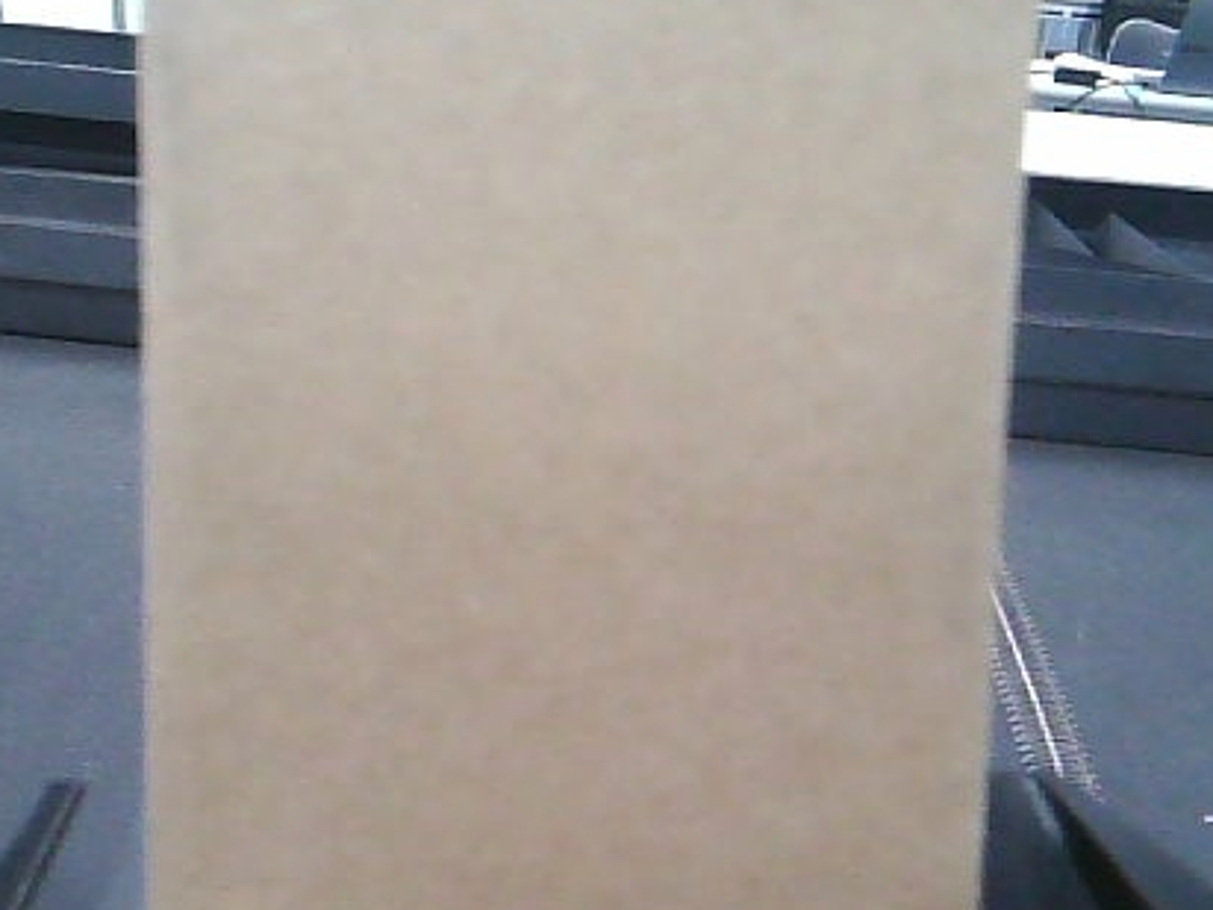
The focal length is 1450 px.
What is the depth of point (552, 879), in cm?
8.8
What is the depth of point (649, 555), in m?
0.086
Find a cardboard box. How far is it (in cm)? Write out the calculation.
Location: (566, 555)
Edges: (145, 524), (999, 524)
Apparent size = 999 − 145 = 854 px
True size ≈ 5.0 cm
Depth = focal length × true size / apparent size = 1450 × 5.0 / 854 = 8.5 cm
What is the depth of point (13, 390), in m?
0.878
